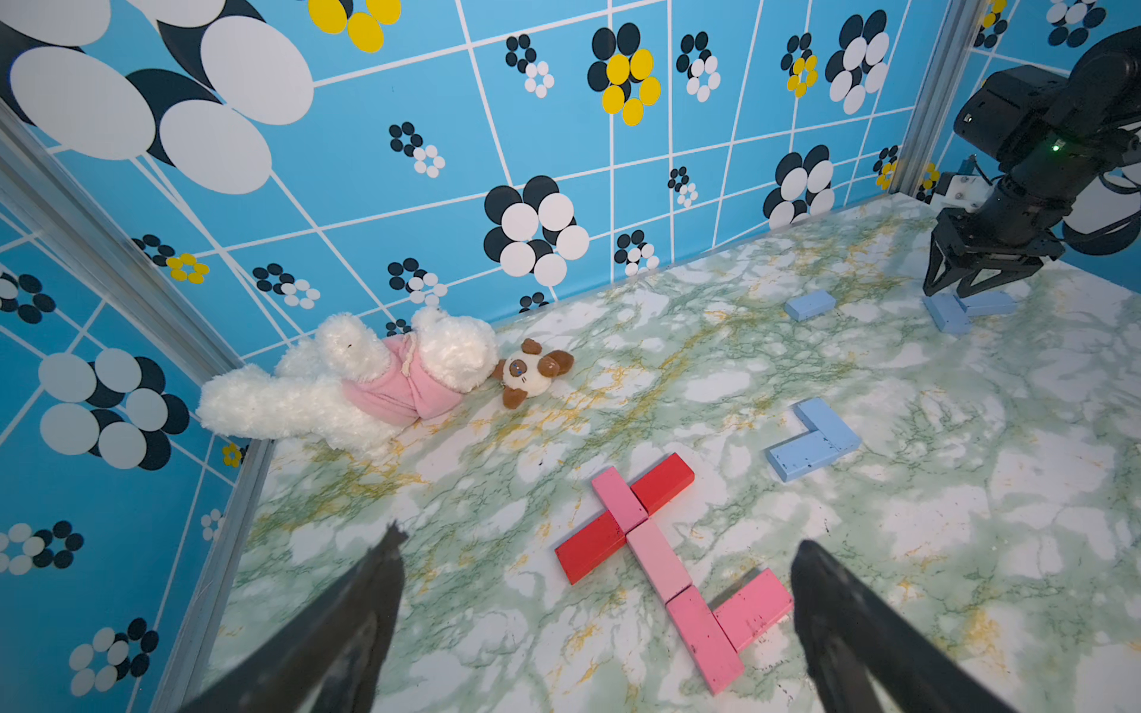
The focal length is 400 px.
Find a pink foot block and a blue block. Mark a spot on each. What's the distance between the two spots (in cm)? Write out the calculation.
Pink foot block: pixel (758, 605), depth ≈ 32.0 cm
Blue block: pixel (814, 303), depth ≈ 56.1 cm
Gap in the image plane ≈ 30.3 cm
Depth gap = 56.1 - 32.0 = 24.1 cm
Distance = √(gap in the image plane² + depth gap²) = √(30.3² + 24.1²) = 38.7 cm
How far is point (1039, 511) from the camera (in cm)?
35.0
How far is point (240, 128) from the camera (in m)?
0.43
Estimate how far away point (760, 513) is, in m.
0.38
